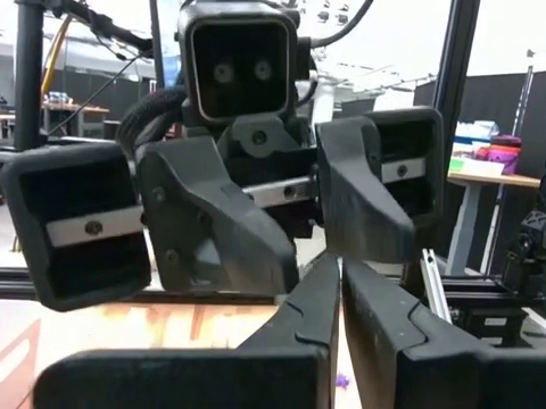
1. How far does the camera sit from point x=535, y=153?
Roughly 214.2 cm
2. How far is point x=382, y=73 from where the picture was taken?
Roughly 399.7 cm
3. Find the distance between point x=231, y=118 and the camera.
Roughly 18.1 cm
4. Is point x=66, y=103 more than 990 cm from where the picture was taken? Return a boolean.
False
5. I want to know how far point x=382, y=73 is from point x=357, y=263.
Roughly 433.7 cm
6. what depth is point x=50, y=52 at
Roughly 91.2 cm
